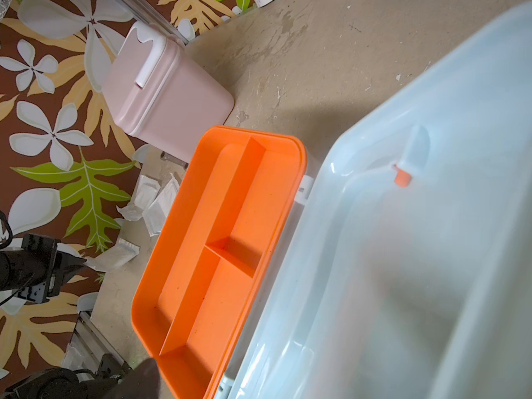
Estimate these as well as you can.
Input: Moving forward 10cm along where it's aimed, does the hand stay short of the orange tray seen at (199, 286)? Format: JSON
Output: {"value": true}
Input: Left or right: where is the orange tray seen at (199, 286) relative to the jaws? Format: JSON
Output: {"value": "left"}
